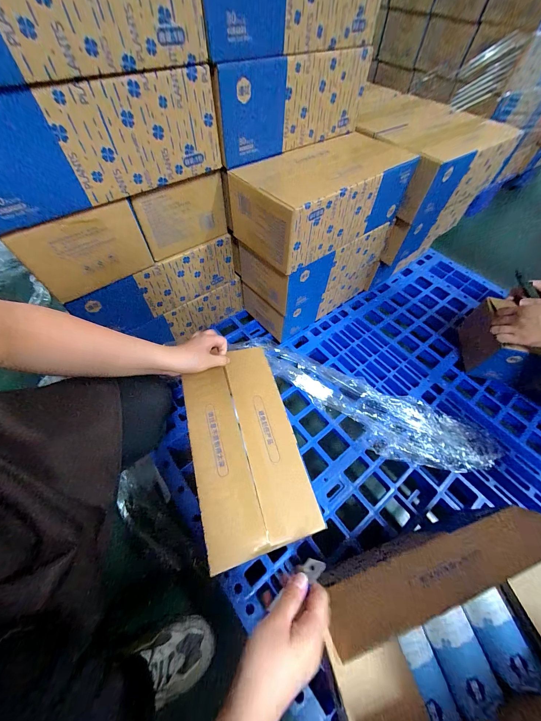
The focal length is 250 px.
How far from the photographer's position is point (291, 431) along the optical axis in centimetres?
42.4

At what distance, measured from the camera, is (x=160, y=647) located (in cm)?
41.0

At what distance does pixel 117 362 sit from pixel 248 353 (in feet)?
0.72

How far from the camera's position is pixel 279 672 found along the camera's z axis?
0.711ft

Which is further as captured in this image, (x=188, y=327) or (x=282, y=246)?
(x=188, y=327)

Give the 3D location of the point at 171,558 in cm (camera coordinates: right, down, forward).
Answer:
(-20.9, 42.3, 53.5)

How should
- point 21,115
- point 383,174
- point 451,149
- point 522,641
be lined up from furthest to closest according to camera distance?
point 451,149
point 383,174
point 522,641
point 21,115

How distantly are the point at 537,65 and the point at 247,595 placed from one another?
146.2cm

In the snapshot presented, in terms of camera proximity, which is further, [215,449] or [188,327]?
[188,327]

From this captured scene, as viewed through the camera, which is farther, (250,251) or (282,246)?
(250,251)

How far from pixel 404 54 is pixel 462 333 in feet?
2.92

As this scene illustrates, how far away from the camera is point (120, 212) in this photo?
386mm

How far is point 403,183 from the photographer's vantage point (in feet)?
1.68

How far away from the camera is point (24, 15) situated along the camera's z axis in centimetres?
23.4

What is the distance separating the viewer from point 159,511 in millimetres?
560

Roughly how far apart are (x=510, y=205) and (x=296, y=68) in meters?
1.84

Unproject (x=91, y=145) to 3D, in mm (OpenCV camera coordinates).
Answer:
(-216, -259, 317)

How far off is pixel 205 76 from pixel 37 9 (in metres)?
0.18

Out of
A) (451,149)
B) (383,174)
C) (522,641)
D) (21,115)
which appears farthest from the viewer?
(451,149)

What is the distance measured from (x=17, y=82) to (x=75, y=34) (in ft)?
0.24

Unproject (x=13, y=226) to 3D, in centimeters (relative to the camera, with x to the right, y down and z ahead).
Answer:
(-31.3, -16.2, 31.8)

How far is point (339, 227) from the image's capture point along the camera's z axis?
473 millimetres

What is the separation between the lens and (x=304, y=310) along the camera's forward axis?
0.62 metres
